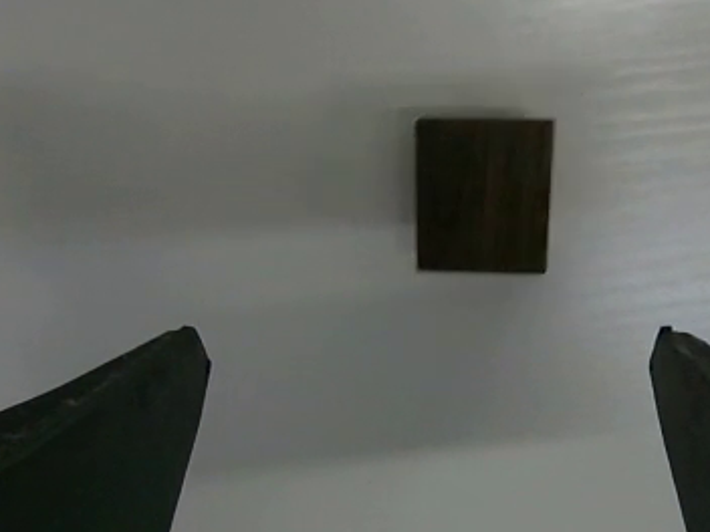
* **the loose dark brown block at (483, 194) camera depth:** 169 millimeters
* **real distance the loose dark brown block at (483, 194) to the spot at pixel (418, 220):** 15 millimeters
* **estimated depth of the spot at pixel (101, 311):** 207 millimeters
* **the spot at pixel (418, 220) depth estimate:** 174 millimeters
